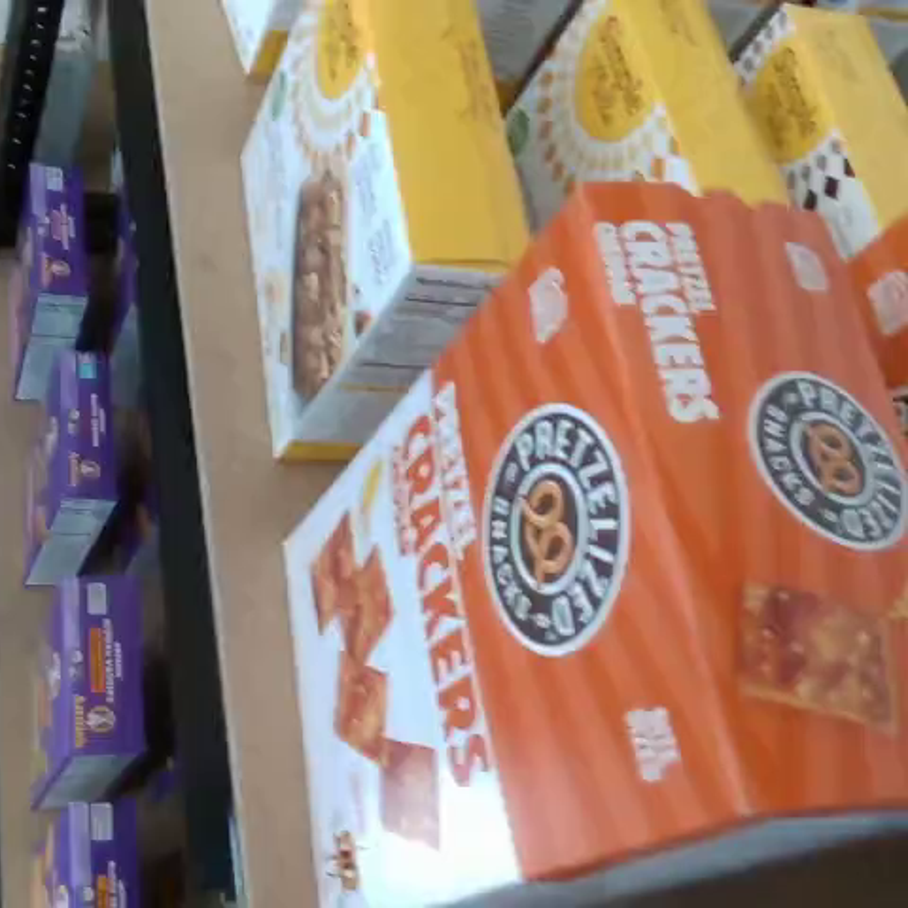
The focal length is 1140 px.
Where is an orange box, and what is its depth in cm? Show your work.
Position in the image: (628, 511)
Edge pixels: (566, 206), (629, 855)
Span in the image = √((629 − 566)² + (855 − 206)²) = 652 px
Real span ≈ 14.0 cm
Depth = focal length × real span / span in the image = 1140 × 14.0 / 652 = 24.5 cm
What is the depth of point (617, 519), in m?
0.233
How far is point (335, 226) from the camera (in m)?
0.393
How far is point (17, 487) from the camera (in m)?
1.115
